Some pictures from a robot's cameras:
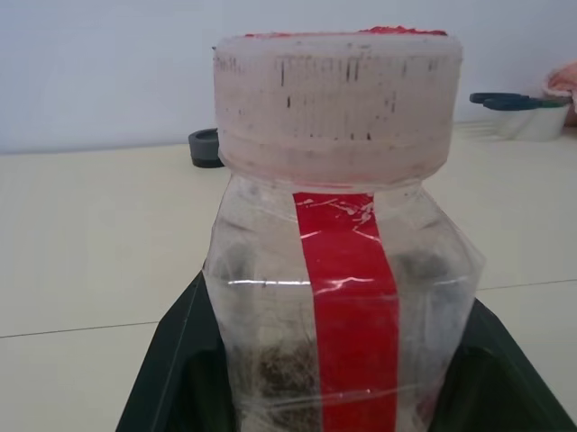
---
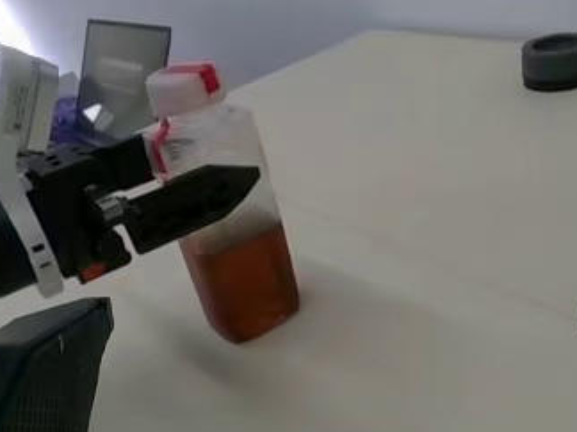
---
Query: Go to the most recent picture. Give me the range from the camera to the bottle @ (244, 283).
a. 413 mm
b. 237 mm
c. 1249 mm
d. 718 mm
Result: a.
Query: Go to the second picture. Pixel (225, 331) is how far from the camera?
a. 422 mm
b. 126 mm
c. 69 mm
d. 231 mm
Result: a.
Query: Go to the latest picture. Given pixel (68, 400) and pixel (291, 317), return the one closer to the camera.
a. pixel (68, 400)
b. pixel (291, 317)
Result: a.
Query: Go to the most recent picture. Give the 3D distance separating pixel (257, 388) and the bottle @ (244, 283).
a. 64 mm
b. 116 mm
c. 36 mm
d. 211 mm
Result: a.
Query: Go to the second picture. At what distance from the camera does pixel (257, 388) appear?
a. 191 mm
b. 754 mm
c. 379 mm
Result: c.
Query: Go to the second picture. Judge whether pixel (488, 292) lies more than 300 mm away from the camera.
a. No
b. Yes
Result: b.
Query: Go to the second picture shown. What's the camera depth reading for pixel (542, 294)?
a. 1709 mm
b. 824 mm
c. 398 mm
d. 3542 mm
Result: c.
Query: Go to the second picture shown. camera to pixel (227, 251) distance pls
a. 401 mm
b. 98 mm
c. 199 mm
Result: a.
